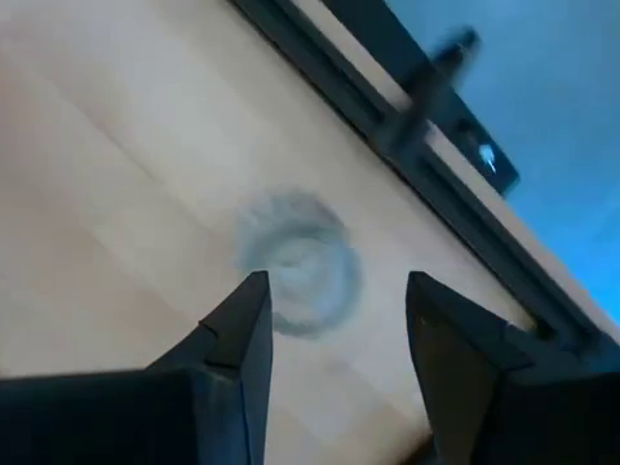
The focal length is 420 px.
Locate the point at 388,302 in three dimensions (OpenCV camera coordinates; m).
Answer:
(0.047, 0.043, 0.257)

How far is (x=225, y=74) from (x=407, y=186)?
4.84 inches

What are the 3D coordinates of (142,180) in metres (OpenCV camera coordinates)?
(-0.095, -0.030, 0.236)

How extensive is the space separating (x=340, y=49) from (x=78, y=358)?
232mm

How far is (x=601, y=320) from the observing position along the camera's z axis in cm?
25.4

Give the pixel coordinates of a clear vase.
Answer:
(300, 274)

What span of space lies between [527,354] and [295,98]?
0.201 metres

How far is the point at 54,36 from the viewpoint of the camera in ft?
0.733

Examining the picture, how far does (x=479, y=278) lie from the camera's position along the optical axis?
0.261 m

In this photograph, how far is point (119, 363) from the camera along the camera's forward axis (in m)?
0.246

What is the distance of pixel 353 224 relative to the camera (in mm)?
250

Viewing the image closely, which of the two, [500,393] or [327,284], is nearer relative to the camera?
[500,393]

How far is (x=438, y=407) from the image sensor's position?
3.52 inches

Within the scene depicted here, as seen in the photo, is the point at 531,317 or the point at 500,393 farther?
the point at 531,317

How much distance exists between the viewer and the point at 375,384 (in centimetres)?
26.2

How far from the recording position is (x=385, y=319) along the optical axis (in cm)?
25.8

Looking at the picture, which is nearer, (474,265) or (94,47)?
(94,47)

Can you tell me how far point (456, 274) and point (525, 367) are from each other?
0.672 feet
